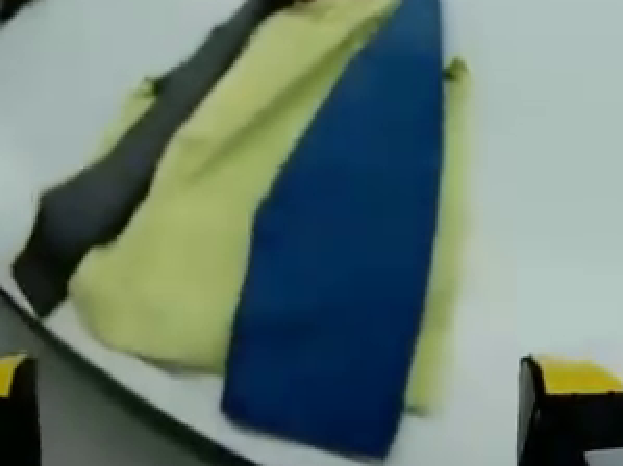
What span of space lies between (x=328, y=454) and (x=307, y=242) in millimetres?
110

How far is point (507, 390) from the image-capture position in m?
0.169

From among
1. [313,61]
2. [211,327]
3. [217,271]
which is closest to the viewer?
[211,327]

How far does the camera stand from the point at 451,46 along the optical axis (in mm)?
314

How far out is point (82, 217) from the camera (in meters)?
0.307

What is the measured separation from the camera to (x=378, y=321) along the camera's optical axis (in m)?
0.204

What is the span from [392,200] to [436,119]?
6.6 centimetres

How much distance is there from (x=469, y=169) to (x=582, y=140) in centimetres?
7.5

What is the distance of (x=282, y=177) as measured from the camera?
0.264 meters

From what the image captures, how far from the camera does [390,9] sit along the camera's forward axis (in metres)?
0.352

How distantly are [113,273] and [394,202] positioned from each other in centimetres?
18.2

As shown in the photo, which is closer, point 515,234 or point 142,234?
point 515,234

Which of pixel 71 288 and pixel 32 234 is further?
pixel 32 234

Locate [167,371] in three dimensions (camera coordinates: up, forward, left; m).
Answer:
(-0.079, 0.229, 0.078)

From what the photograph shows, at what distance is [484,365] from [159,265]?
0.199 m

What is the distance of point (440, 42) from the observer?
11.64 inches

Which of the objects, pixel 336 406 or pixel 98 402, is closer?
pixel 336 406

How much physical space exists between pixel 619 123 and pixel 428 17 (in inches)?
7.07

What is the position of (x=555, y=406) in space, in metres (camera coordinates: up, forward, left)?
(-0.041, 0.083, -0.055)

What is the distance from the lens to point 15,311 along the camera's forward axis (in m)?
0.308

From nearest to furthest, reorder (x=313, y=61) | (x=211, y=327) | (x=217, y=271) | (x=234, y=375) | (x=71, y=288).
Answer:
(x=234, y=375)
(x=211, y=327)
(x=217, y=271)
(x=71, y=288)
(x=313, y=61)

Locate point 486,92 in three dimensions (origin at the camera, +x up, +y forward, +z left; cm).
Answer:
(9.1, 27.3, -12.1)

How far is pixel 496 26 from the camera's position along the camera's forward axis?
311mm
